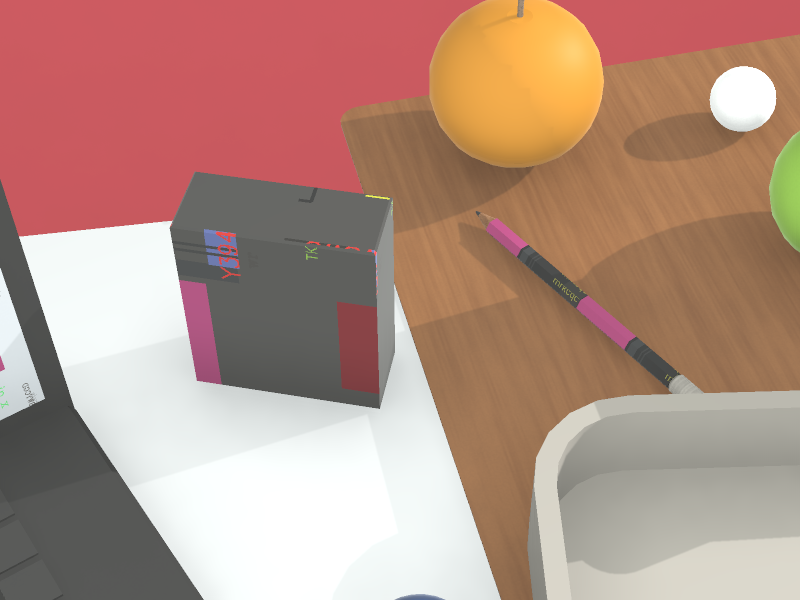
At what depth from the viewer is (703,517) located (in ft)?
1.58

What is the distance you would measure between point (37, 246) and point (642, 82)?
283 mm

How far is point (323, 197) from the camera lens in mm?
478

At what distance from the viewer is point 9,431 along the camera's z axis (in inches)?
19.60

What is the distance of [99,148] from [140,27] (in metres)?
0.11

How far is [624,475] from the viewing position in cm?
49.4

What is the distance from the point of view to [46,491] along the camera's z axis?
1.580 feet

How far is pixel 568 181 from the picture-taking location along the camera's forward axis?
60.3cm

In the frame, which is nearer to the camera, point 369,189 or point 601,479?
point 601,479

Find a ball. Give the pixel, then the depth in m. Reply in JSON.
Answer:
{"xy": [742, 99], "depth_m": 0.604}

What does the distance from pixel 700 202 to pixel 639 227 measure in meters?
0.03

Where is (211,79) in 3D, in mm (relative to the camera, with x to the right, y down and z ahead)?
(-129, -151, 956)

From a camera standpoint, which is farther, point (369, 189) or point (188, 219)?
point (369, 189)

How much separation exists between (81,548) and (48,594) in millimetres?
20

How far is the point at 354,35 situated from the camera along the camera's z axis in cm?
94.6

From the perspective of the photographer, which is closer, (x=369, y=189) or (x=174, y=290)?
(x=174, y=290)

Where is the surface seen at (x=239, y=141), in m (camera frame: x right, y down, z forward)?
(-0.115, -0.113, 0.999)

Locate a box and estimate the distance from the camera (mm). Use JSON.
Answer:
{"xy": [287, 287], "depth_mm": 480}

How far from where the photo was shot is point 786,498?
487 millimetres
